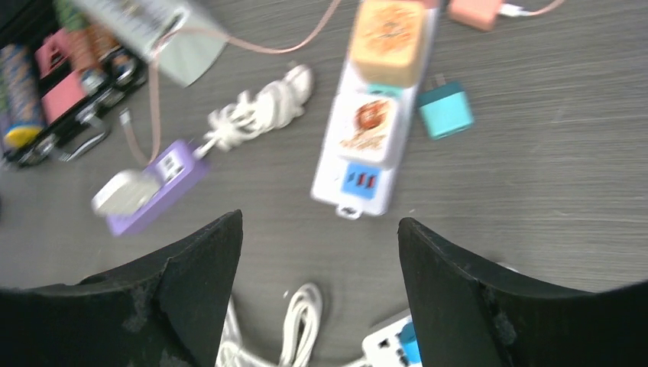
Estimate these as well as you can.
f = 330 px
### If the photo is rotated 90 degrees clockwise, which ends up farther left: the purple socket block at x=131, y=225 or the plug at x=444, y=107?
the purple socket block

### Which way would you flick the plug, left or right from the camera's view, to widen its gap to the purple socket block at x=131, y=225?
right

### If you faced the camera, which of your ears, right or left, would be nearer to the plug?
left

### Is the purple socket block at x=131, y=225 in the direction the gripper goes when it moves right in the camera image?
no

